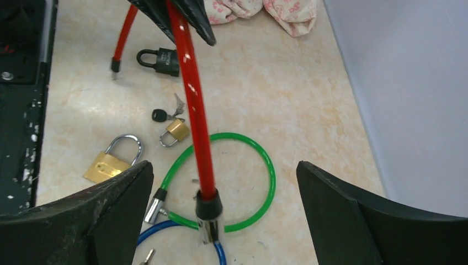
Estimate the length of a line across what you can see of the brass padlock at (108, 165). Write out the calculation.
Actual size ≈ 10.1 cm
Opposite edges: (92, 181), (138, 138)
Size in pixels = √((138 - 92)² + (181 - 138)²) = 63 px
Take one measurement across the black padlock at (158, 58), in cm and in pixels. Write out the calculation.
Actual size ≈ 5.1 cm
Opposite edges: (156, 72), (160, 48)
Size in pixels = √((160 - 156)² + (72 - 48)²) = 24 px
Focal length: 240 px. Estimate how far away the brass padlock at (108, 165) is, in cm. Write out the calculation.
Depth = focal length · actual size / size in pixels = 240 · 10.1 / 63 = 38.5 cm
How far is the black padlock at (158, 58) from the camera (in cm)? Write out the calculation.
Depth = focal length · actual size / size in pixels = 240 · 5.1 / 24 = 51.0 cm
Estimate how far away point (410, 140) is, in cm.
54.7
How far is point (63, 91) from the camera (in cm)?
42.9
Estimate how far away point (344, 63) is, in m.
0.689
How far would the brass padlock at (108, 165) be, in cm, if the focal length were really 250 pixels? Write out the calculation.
Depth = focal length · actual size / size in pixels = 250 · 10.1 / 63 = 40.1 cm
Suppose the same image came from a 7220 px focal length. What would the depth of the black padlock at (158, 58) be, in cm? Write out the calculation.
Depth = focal length · actual size / size in pixels = 7220 · 5.1 / 24 = 1534.2 cm
